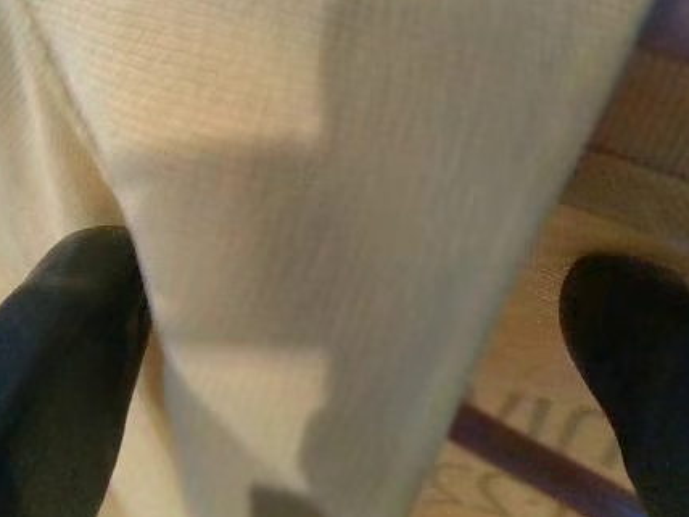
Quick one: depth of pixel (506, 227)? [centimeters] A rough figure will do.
Approximately 7 cm.
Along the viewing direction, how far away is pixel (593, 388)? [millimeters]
Approximately 89 mm.
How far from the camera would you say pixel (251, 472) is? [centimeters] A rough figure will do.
Approximately 8 cm.
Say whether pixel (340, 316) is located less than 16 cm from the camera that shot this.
Yes.
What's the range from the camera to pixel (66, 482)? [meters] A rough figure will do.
Approximately 0.07 m.
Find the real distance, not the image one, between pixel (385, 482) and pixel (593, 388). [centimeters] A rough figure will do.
Approximately 3 cm.
